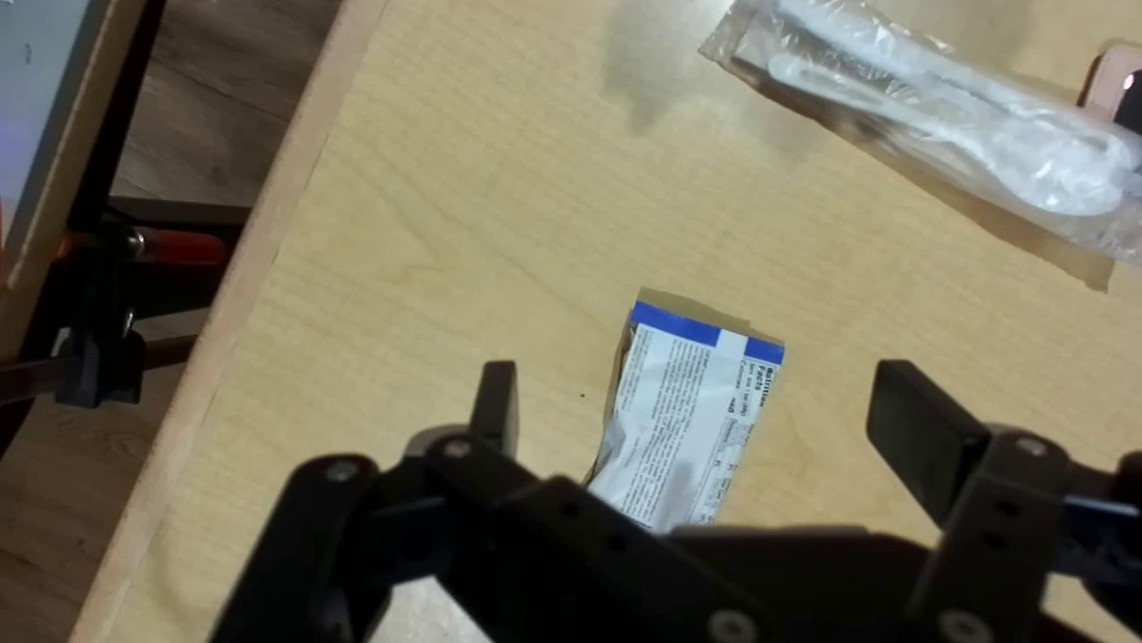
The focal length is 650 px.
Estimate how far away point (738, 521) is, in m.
0.312
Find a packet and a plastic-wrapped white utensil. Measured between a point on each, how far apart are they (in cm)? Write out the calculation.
Packet: pixel (682, 414), depth ≈ 30.4 cm
Plastic-wrapped white utensil: pixel (946, 107), depth ≈ 27.1 cm
Difference across the image ≈ 16.7 cm
Depth difference = 30.4 - 27.1 = 3.3 cm
Distance = √(difference across the image² + depth difference²) = √(16.7² + 3.3²) = 17.0 cm
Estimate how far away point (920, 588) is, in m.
0.077
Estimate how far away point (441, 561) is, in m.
0.117
